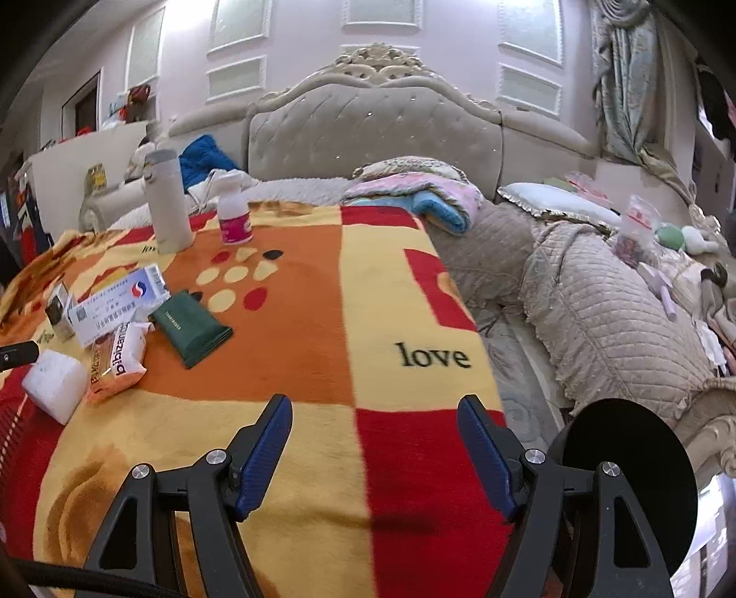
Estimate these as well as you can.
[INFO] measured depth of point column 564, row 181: 120.2 centimeters
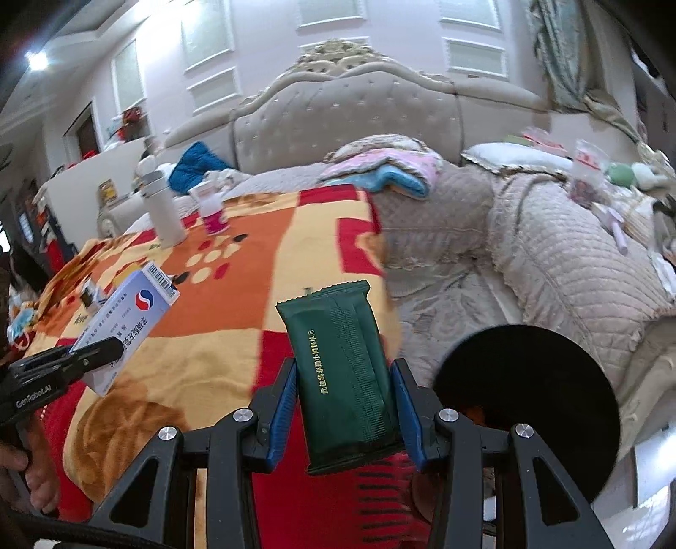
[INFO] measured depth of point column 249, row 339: 22.3 centimeters
